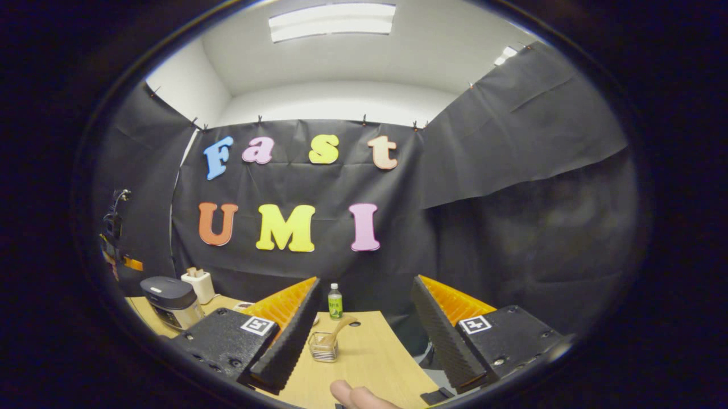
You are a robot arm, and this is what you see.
So how far is pixel (467, 94) from pixel (476, 87)?
1. 5.3 centimetres
2. 8.8 centimetres
Answer: 2.
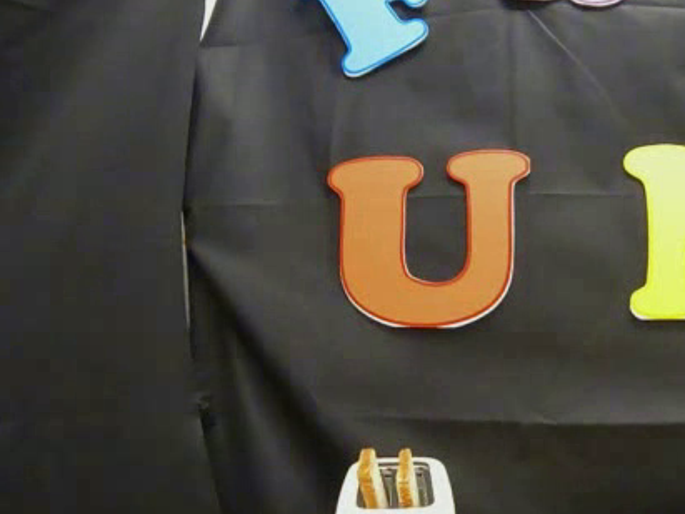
So how far is pixel (412, 436) from pixel (179, 354)?
1. 42.8 centimetres
2. 20.6 centimetres
Answer: 1.
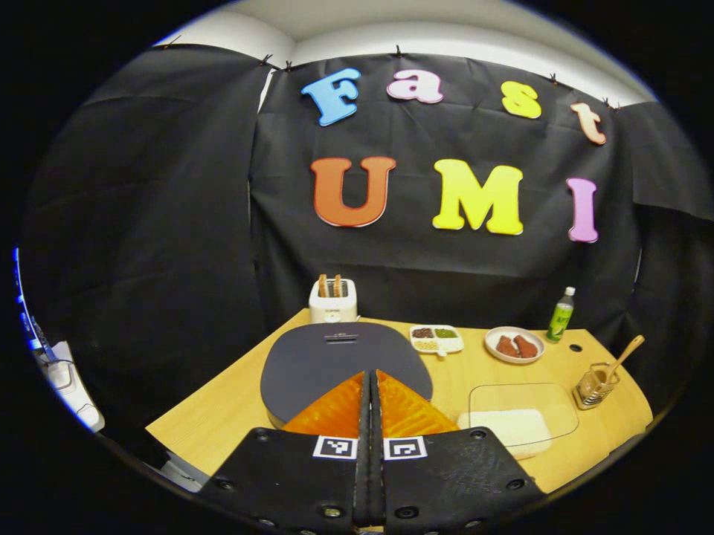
So how far is pixel (465, 158) from the tabletop seen at (224, 416)?
1. 104.6 centimetres
2. 67.8 centimetres
Answer: 1.
